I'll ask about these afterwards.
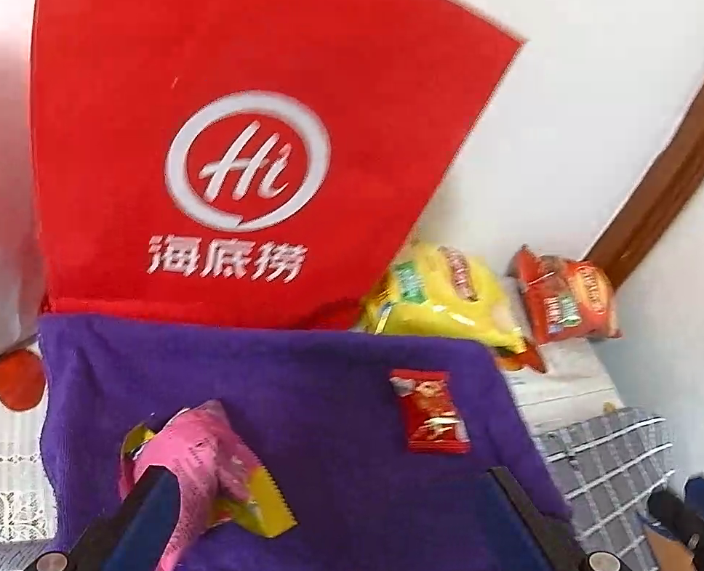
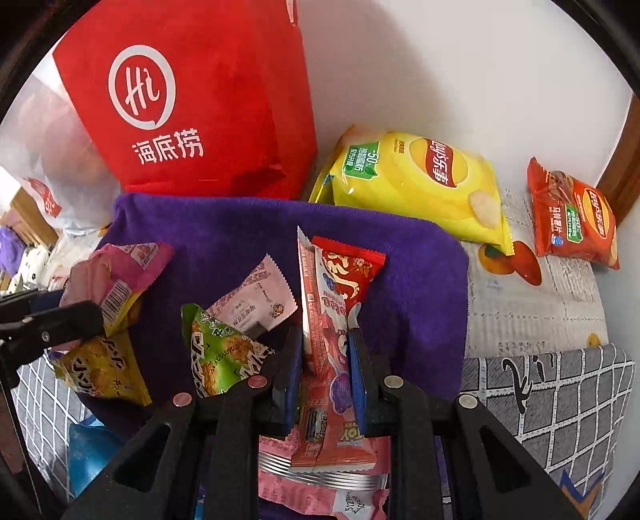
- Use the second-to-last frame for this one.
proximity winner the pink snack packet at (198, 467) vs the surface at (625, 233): pink snack packet at (198, 467)
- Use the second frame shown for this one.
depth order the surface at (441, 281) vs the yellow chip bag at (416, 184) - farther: yellow chip bag at (416, 184)
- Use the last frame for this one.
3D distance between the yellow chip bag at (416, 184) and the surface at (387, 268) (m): 0.076
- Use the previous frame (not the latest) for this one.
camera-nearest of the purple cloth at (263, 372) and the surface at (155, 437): surface at (155, 437)
